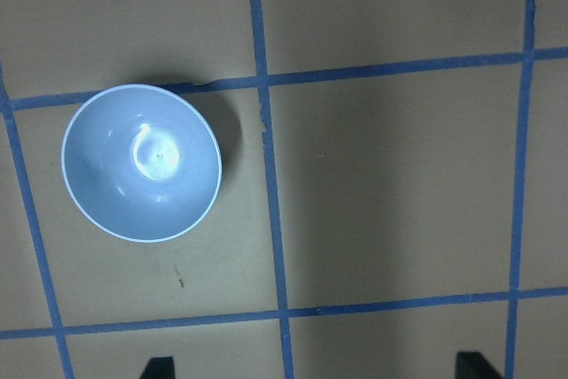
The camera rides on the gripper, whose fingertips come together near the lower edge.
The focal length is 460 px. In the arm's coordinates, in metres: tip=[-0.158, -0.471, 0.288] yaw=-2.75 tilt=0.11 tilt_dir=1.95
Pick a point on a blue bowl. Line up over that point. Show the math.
Blue bowl: pixel (142, 155)
Spot straight below the gripper: (291, 190)
Gap right in the image ≈ -0.141 m
Gap up in the image ≈ 0.039 m
Image right, in the arm's axes = (cos(yaw), sin(yaw)) = (cos(-2.75), sin(-2.75)) = (-0.924, -0.382)
Image up, in the arm's axes = (-sin(yaw), cos(yaw)) = (0.382, -0.924)
Move = gap right × image right + gap up × image up = -0.141 × (-0.924, -0.382) + 0.039 × (0.382, -0.924) = (0.145, 0.018) m
Target = tip + move = (-0.158, -0.471) + (0.145, 0.018) = (-0.013, -0.453) m
Distance to move = √(0.145² + 0.018²) = 0.146 m
Already lined up (within 0.02 m)? 0.146 ≥ 0.02, so no
